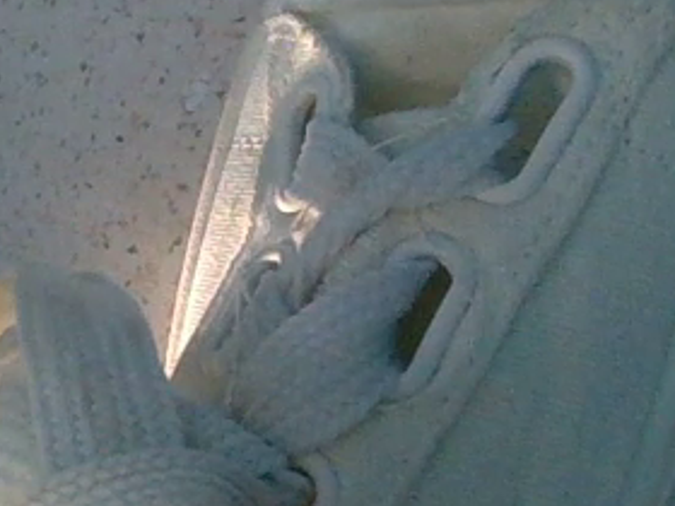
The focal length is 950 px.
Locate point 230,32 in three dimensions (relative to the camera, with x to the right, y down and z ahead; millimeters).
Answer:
(-26, -53, 230)

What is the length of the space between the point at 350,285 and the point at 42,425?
4.4 cm

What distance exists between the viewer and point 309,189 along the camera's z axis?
143 mm

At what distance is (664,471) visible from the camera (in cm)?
13.7

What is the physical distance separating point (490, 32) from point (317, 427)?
0.063m

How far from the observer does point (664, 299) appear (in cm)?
13.2

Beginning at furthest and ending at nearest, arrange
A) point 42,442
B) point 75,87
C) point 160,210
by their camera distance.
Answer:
point 75,87 → point 160,210 → point 42,442

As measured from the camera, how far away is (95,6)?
0.831 ft

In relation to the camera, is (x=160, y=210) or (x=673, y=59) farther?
(x=160, y=210)

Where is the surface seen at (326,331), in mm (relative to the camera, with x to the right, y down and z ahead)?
(-2, 10, 123)

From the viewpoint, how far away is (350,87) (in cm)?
15.1

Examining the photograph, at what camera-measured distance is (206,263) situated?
0.550 ft

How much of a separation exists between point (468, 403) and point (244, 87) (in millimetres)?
80

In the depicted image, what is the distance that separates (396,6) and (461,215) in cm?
3.9

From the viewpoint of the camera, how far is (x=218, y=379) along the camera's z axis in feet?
0.434

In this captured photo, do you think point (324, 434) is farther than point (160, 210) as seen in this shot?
No

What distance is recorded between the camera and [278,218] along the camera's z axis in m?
0.151

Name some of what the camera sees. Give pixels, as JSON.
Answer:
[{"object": "flat white laces", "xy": [119, 478]}]
